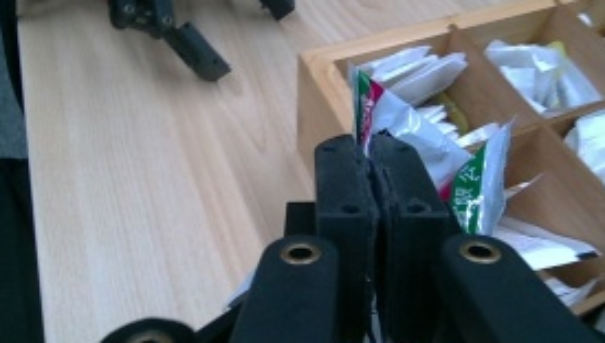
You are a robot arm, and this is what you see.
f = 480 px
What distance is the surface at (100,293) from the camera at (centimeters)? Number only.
23.2
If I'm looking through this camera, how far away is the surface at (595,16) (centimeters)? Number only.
27.2
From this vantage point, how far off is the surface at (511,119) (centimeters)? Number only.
21.4
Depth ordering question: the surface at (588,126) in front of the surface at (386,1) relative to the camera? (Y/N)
Y.
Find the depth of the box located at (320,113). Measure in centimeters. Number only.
22.1
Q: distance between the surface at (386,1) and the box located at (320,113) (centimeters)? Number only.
19.4
